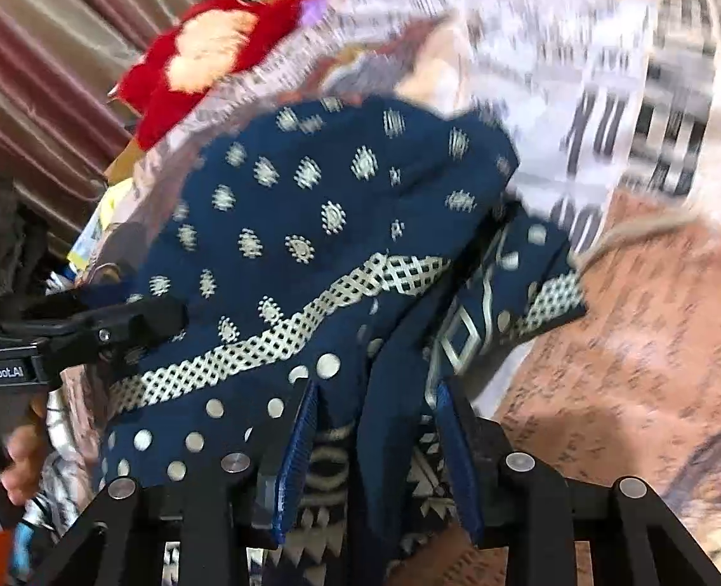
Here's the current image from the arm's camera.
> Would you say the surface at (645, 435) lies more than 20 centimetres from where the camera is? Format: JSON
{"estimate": false}
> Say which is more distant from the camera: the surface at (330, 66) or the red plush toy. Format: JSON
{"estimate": "red plush toy"}
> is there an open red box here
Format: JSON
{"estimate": false}
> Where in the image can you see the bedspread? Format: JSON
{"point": [690, 302]}
